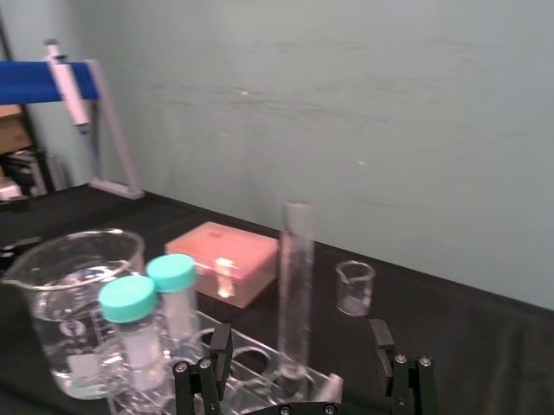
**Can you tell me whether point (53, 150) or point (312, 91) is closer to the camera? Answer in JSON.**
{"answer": "point (312, 91)"}

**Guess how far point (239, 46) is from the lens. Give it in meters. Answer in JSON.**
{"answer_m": 0.83}

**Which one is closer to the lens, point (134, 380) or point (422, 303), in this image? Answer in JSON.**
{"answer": "point (134, 380)"}

